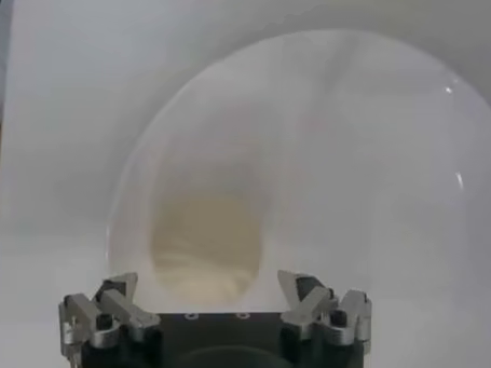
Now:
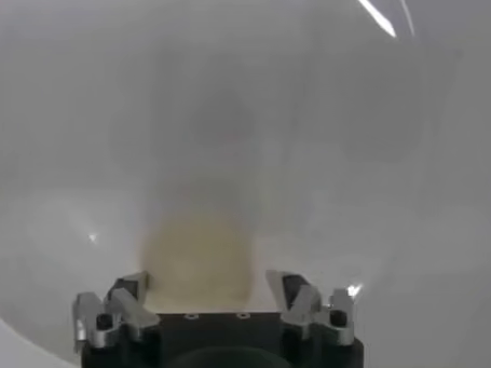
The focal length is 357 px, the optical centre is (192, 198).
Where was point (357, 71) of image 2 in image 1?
[468, 213]
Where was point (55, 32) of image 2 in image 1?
[228, 162]
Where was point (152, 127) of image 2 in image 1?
[290, 242]
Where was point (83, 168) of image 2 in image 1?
[230, 270]
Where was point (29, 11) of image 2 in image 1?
[213, 146]
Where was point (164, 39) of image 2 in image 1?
[311, 173]
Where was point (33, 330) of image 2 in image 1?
out of view
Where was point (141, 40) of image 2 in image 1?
[293, 173]
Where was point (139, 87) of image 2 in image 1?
[285, 209]
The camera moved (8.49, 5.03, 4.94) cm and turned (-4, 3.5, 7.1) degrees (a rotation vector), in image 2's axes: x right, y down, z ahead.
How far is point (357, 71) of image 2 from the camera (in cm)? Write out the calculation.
In image 1: (468, 213)
Lens distortion: small
Corrected for the turn = (468, 213) rotated by (4, -3.5, -7.1) degrees = (434, 156)
Parallax in y = 156 - 71 = 85 px
Pixels from centre = 156 - 198 = -42 px
Depth = (focal length * move down - pixels from centre * move ahead) / parallax = (357 * 5.03 - (-42) * 4.94) / 85 = (1795.71 - (-207.48)) / 85 = 2003.19 / 85 = 23.6 cm
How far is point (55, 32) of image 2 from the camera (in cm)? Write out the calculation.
In image 1: (228, 162)
Lens distortion: small
Corrected for the turn = (228, 162) rotated by (4, -3.5, -7.1) degrees = (200, 134)
Parallax in x = 200 - 55 = 145 px
Pixels from centre = 200 - 192 = 8 px
Depth = (focal length * move right - pixels from centre * move ahead) / parallax = (357 * 8.49 - 8 * 4.94) / 145 = (3030.93 - 39.52) / 145 = 2991.41 / 145 = 20.6 cm
